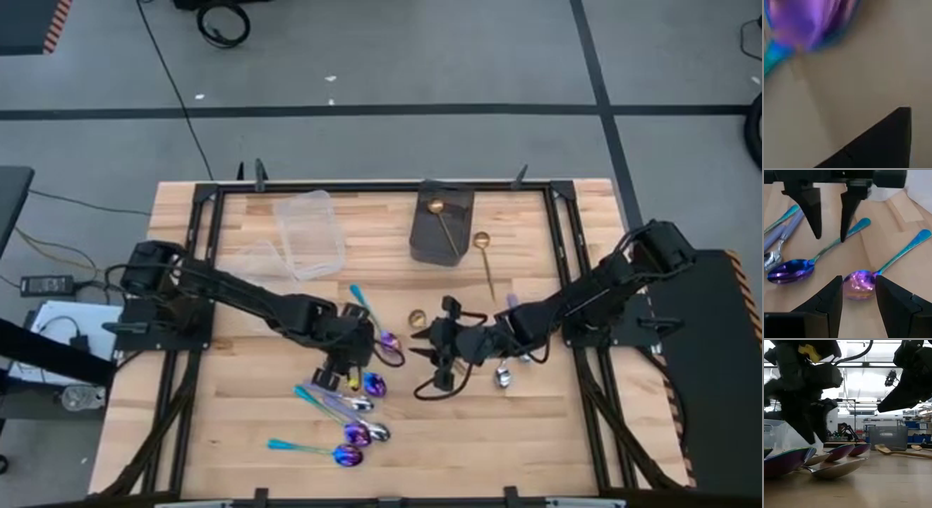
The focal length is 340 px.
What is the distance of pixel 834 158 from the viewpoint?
0.245 ft

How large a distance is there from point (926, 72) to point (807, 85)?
0.156 ft

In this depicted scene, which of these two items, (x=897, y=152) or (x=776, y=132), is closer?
(x=897, y=152)

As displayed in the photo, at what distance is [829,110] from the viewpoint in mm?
140

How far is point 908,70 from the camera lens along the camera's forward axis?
0.427ft

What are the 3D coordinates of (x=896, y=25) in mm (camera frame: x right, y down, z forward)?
(19, -23, 131)

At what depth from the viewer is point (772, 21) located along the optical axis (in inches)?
5.26

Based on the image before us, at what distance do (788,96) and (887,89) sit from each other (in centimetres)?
4.0

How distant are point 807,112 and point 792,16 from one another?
0.038 metres

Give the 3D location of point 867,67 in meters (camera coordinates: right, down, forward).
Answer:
(0.008, -0.006, 0.135)

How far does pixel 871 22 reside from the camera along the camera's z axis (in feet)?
0.442

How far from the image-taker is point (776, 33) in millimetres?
136

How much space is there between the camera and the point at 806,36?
132 mm

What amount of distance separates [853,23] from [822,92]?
0.030m

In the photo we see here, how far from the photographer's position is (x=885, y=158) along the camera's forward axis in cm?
7.2

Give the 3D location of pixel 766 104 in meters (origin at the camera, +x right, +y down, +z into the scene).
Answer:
(-0.031, 0.008, 0.149)

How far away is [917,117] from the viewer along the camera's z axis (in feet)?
0.423

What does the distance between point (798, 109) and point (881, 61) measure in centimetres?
3.8

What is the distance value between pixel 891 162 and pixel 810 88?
7.2cm
